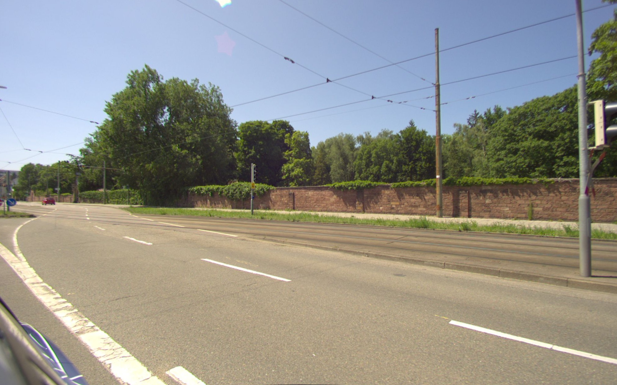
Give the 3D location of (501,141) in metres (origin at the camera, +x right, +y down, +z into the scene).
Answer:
(31.41, -7.64, 50.82)

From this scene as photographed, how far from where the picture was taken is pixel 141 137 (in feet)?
152

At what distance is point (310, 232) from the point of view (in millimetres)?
12930

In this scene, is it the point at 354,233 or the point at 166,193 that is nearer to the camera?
the point at 354,233

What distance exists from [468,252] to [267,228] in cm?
883

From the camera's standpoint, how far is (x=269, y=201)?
2935cm

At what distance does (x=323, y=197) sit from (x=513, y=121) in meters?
42.7

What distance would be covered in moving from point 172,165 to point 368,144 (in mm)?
51348

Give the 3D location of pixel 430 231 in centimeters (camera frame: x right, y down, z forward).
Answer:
(529, 161, 1340)

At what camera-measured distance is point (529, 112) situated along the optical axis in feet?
156

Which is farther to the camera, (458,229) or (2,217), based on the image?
(2,217)

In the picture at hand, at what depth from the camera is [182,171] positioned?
4038 cm

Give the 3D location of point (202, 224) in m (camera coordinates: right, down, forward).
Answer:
(-5.46, 1.76, 17.39)

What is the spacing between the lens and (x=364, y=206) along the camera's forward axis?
74.3ft

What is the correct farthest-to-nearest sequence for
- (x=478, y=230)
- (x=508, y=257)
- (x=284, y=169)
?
(x=284, y=169)
(x=478, y=230)
(x=508, y=257)

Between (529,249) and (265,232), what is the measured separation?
29.5ft

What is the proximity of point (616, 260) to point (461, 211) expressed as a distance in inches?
446

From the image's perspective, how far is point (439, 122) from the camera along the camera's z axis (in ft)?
61.1

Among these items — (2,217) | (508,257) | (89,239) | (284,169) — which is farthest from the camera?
(284,169)

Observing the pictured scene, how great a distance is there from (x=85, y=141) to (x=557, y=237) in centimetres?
9211

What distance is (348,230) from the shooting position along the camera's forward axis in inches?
549

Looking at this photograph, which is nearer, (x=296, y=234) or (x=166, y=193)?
(x=296, y=234)

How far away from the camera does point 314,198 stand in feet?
84.5
